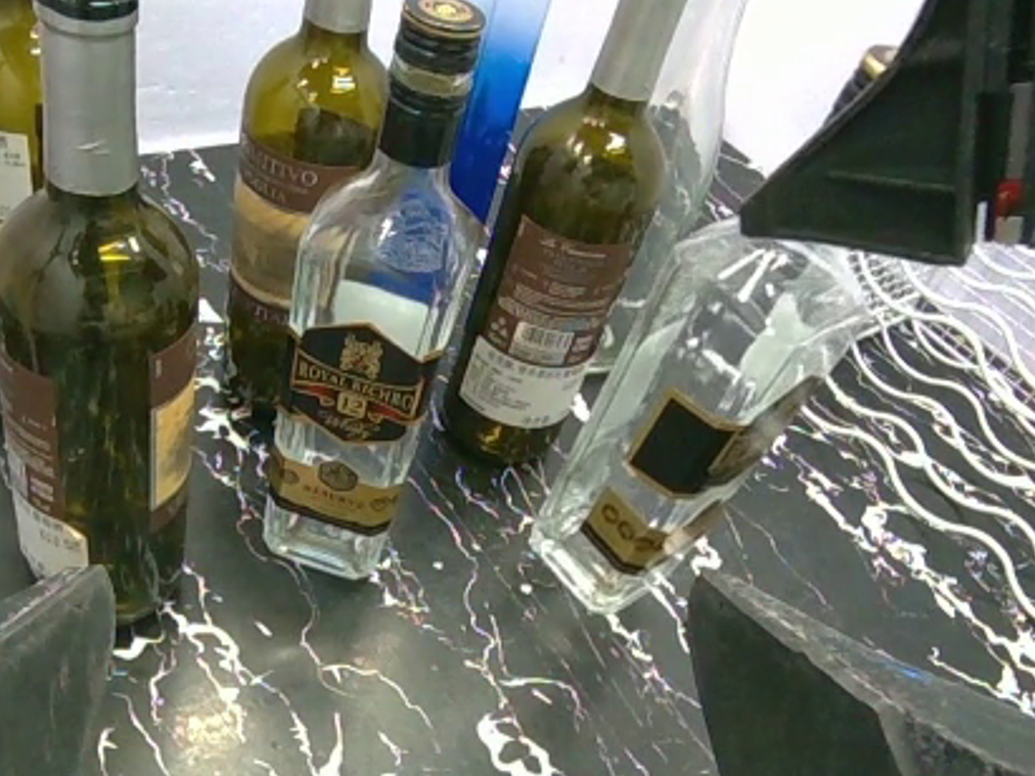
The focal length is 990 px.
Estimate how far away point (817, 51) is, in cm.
87.7
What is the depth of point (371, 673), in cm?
47.7
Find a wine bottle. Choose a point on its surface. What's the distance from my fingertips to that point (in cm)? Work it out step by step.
Where the fingertips would meet: at (399, 595), depth ≈ 14.9 cm
Wine bottle: at (590, 165), depth ≈ 45.2 cm
Forward = object depth - fingertip depth = 45.2 - 14.9 = 30.3 cm
Right of the fingertips ≈ 8.4 cm
Down from the fingertips ≈ -16.0 cm
Straight-line distance = √(forward² + right² + down²) = √(30.3² + 8.4² + (-16.0)²) = 35.3 cm
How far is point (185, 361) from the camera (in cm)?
36.7
